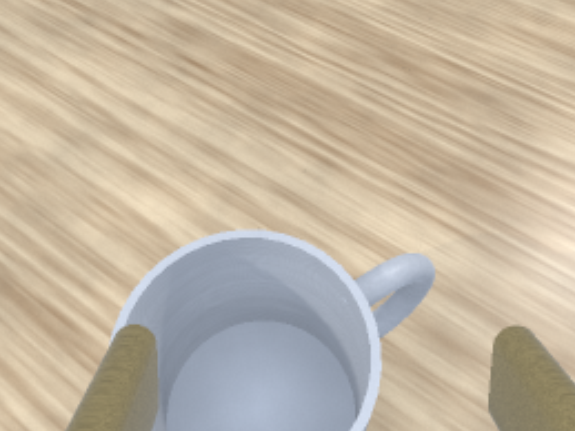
Along the viewing direction, how far away is the mug seen at (265, 369)? Answer: Approx. 26.4 centimetres
Who's closer to the camera, point (445, 216) or point (371, 49)? Answer: Point (445, 216)
quick q: point (276, 103) under 14 centimetres from the cam? (Y/N) Answer: N
Now find how far the mug seen at (265, 369) is from point (482, 114). Answer: Approx. 17.3 centimetres
Range to point (289, 196)? Answer: Approx. 30.8 centimetres
Point (482, 114) closer than 65 centimetres to the lens? (Y/N) Answer: Y
If you stretched a string from point (276, 103) straight to point (371, 49), how long would it be? Answer: Approx. 6.6 centimetres
Depth of point (394, 25) from the viewer? Answer: Approx. 36.3 centimetres
